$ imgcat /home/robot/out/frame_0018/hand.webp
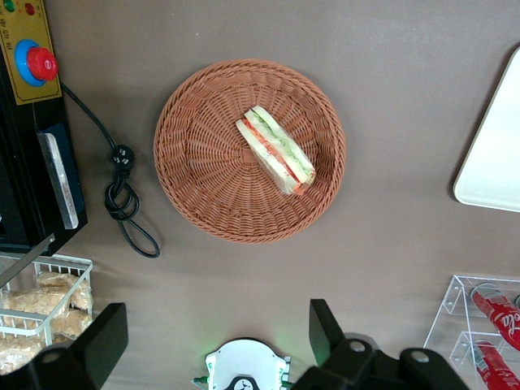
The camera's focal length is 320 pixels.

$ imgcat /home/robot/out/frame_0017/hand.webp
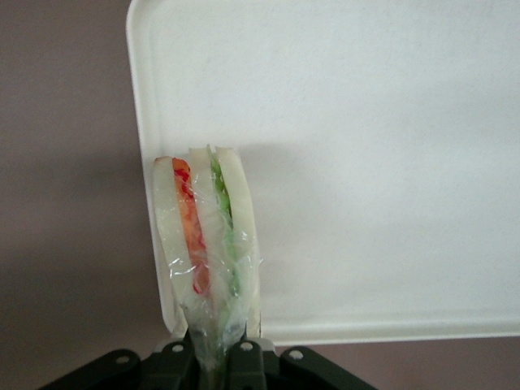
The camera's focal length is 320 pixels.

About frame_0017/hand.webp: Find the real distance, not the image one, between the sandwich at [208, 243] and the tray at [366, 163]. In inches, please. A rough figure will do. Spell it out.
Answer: Six inches
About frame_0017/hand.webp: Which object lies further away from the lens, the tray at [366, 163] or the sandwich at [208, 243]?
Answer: The tray
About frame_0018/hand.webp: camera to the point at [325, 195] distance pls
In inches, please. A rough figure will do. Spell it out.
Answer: Twenty inches
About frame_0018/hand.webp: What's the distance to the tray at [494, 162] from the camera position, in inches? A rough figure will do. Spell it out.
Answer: Twenty-one inches
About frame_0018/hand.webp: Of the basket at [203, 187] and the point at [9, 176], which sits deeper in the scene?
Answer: The basket at [203, 187]
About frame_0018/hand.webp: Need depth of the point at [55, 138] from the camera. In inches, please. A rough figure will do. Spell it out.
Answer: Seventeen inches
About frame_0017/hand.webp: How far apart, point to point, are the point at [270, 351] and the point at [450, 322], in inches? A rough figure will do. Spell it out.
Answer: Nine inches
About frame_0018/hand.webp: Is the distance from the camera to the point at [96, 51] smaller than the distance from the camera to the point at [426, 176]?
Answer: Yes
